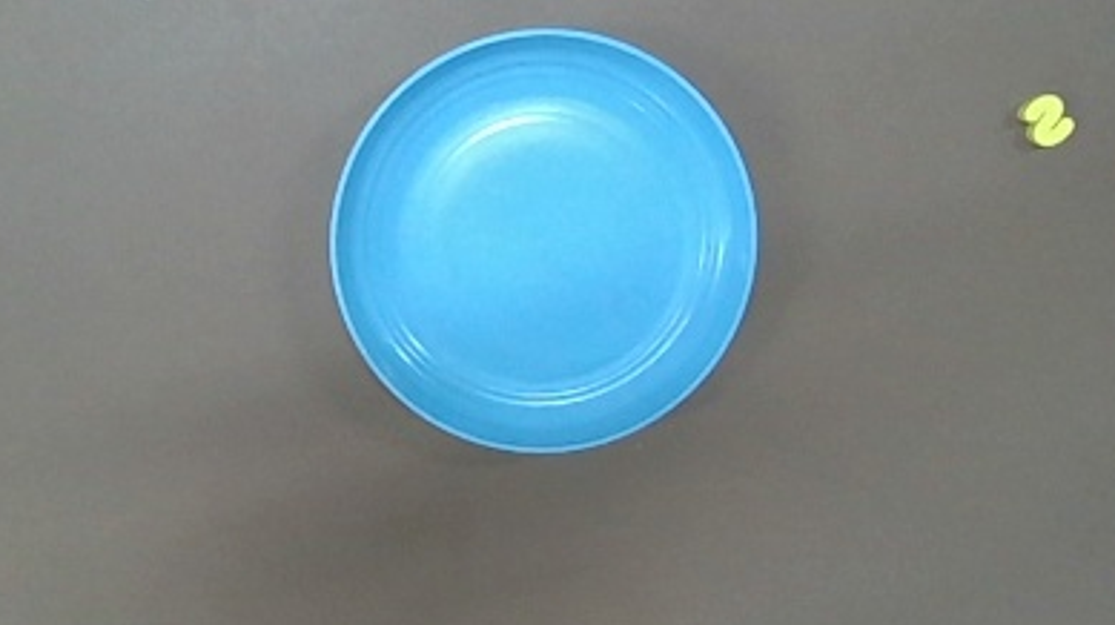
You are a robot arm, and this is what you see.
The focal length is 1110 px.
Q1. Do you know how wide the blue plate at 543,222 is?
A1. 19.5 cm.

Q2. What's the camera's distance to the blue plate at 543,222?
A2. 53.0 cm.

